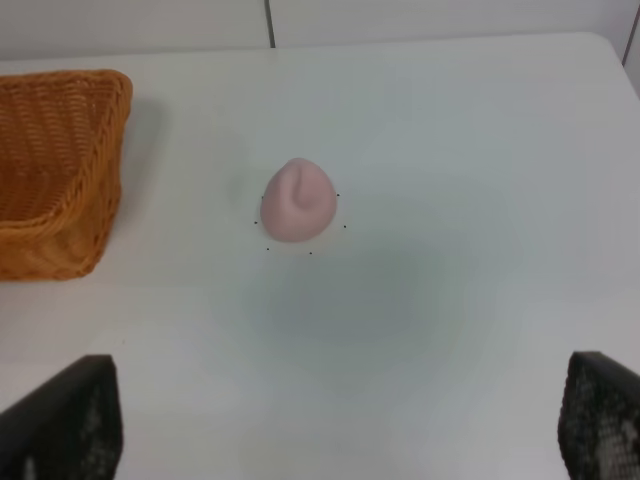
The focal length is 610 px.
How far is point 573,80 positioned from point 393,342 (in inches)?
14.49

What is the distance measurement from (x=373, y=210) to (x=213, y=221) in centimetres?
13.5

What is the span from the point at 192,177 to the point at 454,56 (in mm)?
318

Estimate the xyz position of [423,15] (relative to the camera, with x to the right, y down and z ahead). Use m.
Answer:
(0.113, -0.252, 0.685)

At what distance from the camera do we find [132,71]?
2.211ft

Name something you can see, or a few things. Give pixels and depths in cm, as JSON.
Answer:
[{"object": "basket", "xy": [55, 170], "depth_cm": 57.0}, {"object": "peach", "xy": [297, 200], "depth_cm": 47.8}]

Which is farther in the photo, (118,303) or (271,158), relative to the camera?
(271,158)

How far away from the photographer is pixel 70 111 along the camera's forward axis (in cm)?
53.9

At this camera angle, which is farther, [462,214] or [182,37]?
[182,37]

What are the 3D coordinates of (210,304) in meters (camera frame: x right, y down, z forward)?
(-0.083, 0.047, 0.454)

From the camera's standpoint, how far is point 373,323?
0.43 meters

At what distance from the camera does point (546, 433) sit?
1.225 ft

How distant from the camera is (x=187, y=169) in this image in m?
0.56

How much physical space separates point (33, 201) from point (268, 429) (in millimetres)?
313

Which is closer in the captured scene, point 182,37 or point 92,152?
point 92,152

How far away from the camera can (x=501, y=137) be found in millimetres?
567

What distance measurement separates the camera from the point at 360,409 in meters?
0.39

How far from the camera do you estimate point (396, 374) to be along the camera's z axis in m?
0.41
